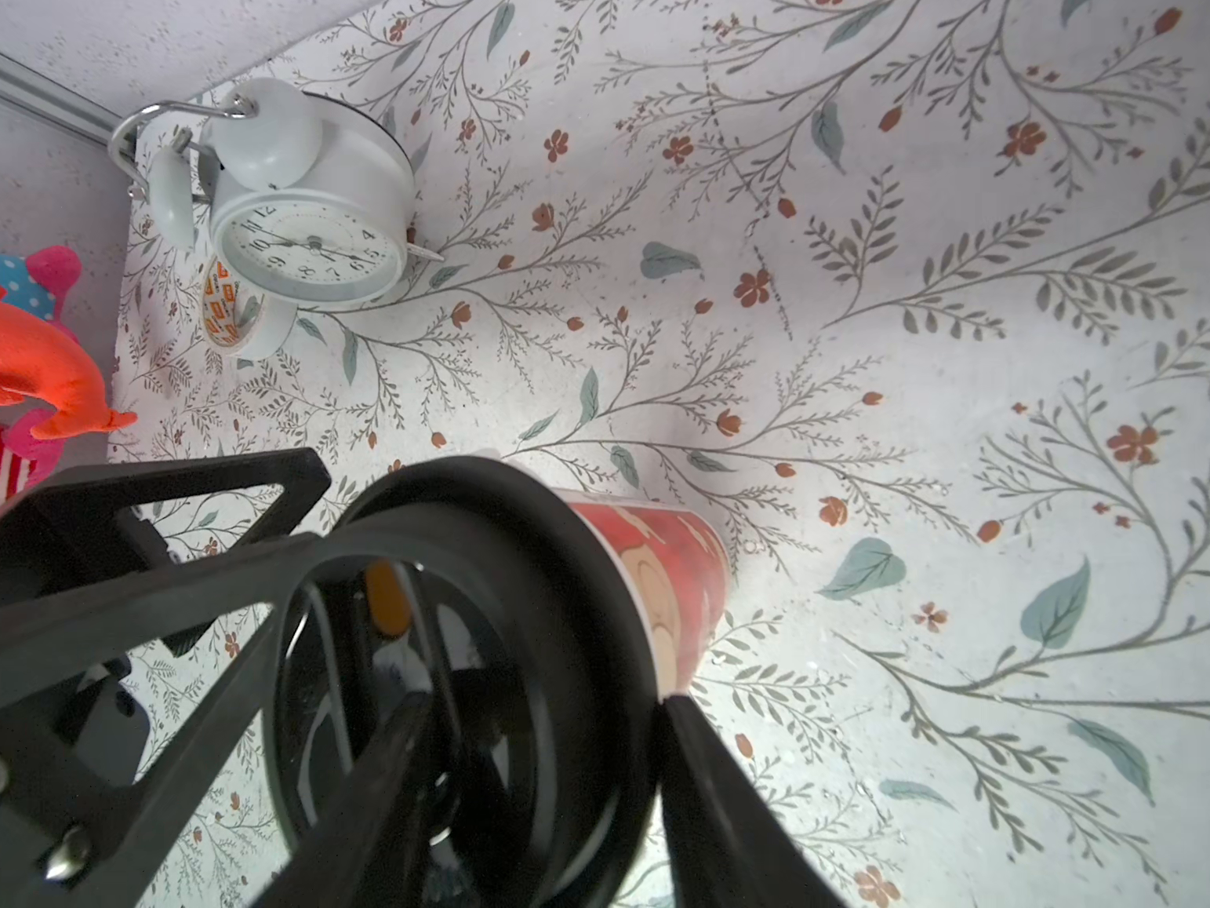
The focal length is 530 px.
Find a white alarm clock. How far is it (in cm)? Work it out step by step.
Position in the image: (305, 173)
Endpoints: (162, 234), (405, 154)
Span in the image = √((405 − 162)² + (234 − 154)²) = 256 px
Real span ≈ 13.1 cm
Distance = focal length × real span ÷ span in the image = 530 × 13.1 ÷ 256 = 27.1 cm
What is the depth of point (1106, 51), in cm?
19.8
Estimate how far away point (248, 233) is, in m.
0.289
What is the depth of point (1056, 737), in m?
0.188
